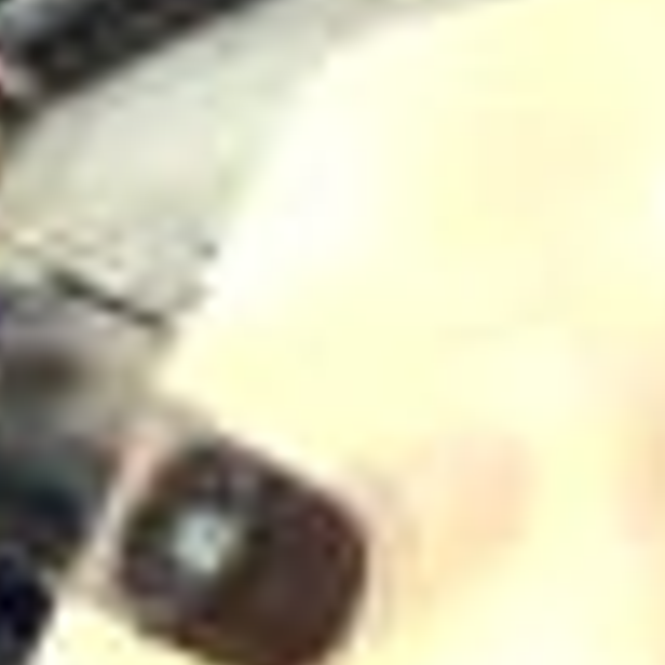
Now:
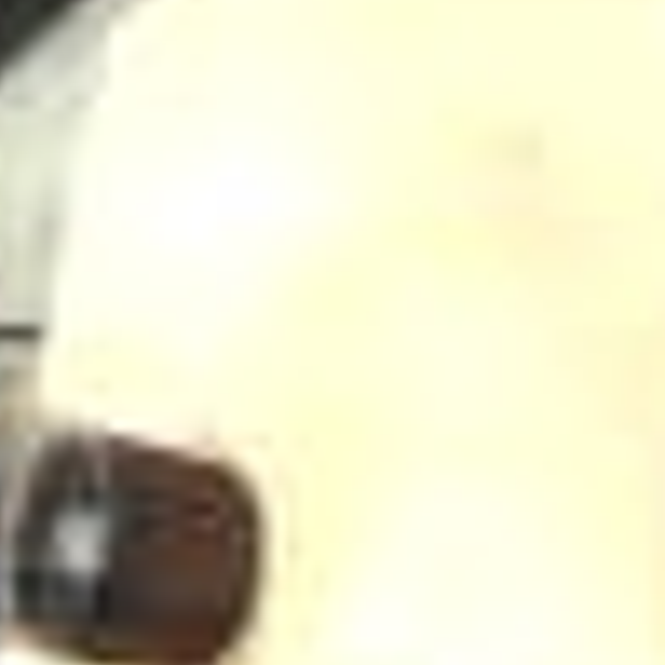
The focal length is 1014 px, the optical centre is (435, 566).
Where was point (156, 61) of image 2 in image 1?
[351, 107]
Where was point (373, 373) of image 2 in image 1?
[503, 459]
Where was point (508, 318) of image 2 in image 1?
[642, 446]
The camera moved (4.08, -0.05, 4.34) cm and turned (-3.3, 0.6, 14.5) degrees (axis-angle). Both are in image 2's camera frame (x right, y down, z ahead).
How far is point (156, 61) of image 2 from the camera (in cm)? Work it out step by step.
In image 1: (351, 107)
Lens distortion: too large to triangulate
Estimated depth ≈ 71.1 cm
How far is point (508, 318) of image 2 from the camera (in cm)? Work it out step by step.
In image 1: (642, 446)
Lens distortion: small
Without the rotation = (642, 446) rotated by (3.3, -0.6, -14.5) degrees = (589, 340)
Shift in x = 589 - 508 = 81 px
Pixels from centre = 589 - 435 = 154 px
Depth = (focal length · move right - pixels from centre · move ahead) / shift = (1014 · 4.08 - 154 · 4.34) / 81 = (4137.12 - 668.36) / 81 = 3468.76 / 81 = 42.8 cm
